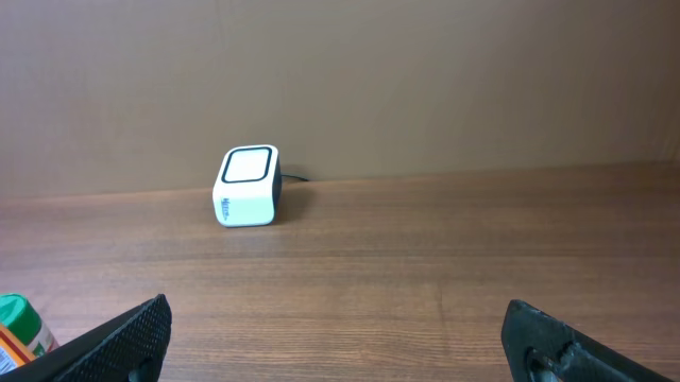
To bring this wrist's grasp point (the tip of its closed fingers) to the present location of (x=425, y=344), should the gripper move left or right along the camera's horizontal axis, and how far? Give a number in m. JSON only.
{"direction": "right", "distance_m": 0.079}

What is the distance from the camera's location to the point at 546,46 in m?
0.52

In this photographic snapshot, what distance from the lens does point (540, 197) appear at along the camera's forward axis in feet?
1.69

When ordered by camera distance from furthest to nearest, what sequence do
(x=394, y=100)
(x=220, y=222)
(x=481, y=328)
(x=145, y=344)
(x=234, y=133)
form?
(x=234, y=133) > (x=394, y=100) > (x=220, y=222) > (x=481, y=328) > (x=145, y=344)

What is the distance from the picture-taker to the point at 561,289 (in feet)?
1.14

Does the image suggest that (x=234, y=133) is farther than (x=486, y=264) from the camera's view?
Yes

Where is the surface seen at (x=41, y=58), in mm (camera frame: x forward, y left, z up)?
(590, 510, 227)

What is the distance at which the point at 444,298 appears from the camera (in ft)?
1.16

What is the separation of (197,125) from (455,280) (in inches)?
19.83

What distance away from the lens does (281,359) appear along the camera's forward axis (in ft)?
1.00

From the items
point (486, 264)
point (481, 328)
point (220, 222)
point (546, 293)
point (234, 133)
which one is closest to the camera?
point (481, 328)

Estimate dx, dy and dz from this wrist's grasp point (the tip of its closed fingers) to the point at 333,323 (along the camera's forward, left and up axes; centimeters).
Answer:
(24.3, 0.3, -9.6)

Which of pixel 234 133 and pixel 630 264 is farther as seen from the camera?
pixel 234 133

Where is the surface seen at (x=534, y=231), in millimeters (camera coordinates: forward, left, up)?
(440, -255, -54)

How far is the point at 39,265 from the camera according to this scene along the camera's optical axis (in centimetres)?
48.1

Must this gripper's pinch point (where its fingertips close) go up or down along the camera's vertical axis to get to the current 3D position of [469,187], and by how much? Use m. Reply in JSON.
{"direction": "up", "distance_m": 0.039}

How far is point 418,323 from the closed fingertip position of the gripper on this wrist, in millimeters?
262

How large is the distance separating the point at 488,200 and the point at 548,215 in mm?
84

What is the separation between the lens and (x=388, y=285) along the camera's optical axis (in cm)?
37.7

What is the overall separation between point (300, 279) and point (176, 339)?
0.14 m

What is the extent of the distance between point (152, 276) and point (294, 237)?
0.19 m

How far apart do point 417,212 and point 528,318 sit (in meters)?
0.43

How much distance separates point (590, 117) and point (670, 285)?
323 mm

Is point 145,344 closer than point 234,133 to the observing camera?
Yes

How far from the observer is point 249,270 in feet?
1.40

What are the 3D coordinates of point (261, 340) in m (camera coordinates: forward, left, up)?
(0.327, 0.071, -0.143)

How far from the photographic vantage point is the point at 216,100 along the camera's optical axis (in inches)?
23.56
